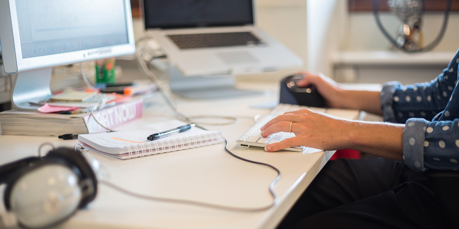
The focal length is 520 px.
deeper object, the laptop keyboard at <214, 39> vs the white keyboard at <275, 137> = the laptop keyboard
the spiral notebook longest dimension = 226 mm
the spiral notebook depth (from camera) = 781 mm
